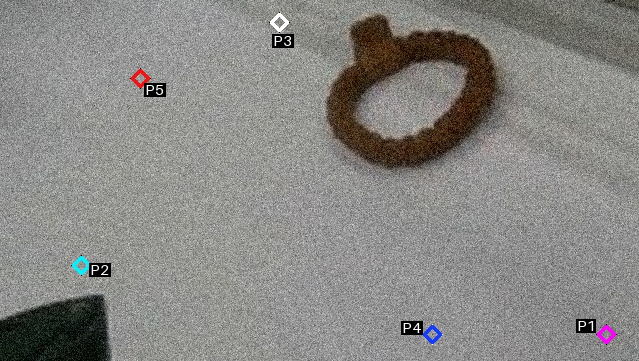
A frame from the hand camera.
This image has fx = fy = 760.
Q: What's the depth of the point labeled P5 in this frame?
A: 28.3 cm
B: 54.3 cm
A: A
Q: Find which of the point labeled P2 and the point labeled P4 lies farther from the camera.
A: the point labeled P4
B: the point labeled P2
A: B
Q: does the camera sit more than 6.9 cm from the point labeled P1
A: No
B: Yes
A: B
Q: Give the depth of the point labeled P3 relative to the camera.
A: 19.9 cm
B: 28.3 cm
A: B
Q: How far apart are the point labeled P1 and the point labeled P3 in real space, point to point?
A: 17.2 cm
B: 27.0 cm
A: A
